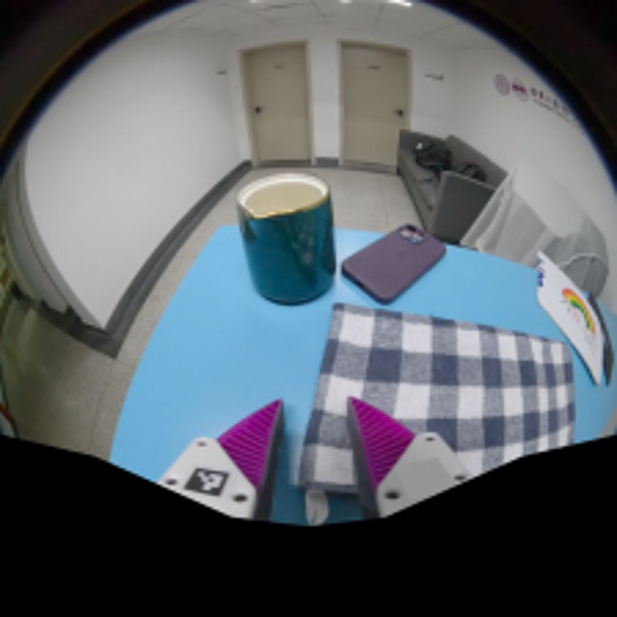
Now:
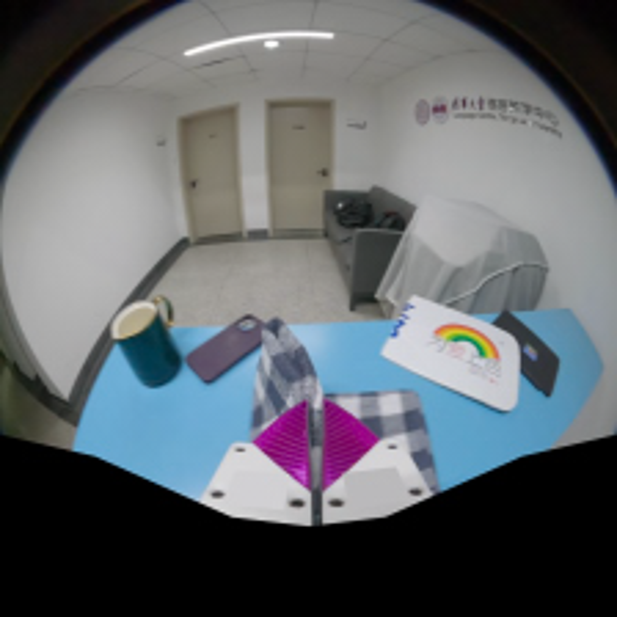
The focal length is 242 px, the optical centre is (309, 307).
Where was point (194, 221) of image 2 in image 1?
[258, 145]
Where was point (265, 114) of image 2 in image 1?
[338, 51]
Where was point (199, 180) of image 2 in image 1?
[265, 106]
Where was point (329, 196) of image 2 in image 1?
[404, 136]
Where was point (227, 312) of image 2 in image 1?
hidden
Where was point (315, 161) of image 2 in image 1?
[391, 100]
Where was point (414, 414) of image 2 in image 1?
[569, 367]
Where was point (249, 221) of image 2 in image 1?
[318, 149]
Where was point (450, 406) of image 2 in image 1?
[576, 366]
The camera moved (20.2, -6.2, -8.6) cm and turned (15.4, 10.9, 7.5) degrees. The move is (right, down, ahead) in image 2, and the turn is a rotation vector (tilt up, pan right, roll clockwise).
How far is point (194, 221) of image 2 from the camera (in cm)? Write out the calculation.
In image 1: (258, 145)
Lens distortion: too large to triangulate
Estimated depth ≈ 344.7 cm
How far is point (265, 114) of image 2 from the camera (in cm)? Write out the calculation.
In image 1: (338, 51)
Lens distortion: too large to triangulate
Estimated depth ≈ 249.8 cm
